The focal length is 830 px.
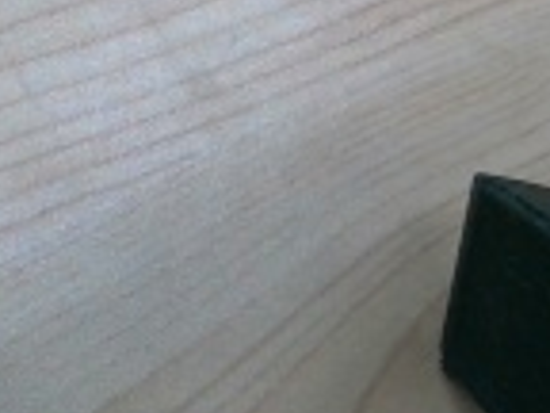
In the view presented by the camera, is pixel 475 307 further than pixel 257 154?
No

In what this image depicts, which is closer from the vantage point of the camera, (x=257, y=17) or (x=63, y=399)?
(x=63, y=399)

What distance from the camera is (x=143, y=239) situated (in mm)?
107

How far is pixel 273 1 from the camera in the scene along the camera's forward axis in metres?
0.130

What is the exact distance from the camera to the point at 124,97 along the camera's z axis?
117 mm

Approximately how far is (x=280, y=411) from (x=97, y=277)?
0.028 metres

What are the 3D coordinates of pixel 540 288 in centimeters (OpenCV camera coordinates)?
(2.4, 0.8, 8.5)

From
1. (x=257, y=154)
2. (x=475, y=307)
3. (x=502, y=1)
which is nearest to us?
(x=475, y=307)

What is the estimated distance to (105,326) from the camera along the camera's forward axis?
10.1 centimetres

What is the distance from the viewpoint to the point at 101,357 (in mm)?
99

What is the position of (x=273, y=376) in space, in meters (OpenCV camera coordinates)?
(-0.001, 0.021, 0.103)

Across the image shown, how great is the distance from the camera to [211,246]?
109 millimetres

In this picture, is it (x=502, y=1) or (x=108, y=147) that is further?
(x=502, y=1)

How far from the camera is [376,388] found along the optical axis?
105 millimetres

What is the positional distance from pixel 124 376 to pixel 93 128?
0.036 m

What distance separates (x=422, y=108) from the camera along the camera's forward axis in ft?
0.413

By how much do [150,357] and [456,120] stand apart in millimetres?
56

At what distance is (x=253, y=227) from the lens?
11.2 centimetres

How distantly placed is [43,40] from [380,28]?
5.0 centimetres

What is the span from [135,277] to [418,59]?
5.5cm

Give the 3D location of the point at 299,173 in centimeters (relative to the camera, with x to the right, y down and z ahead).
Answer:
(0.3, -0.4, 11.7)

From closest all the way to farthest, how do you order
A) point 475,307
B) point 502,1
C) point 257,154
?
point 475,307, point 257,154, point 502,1
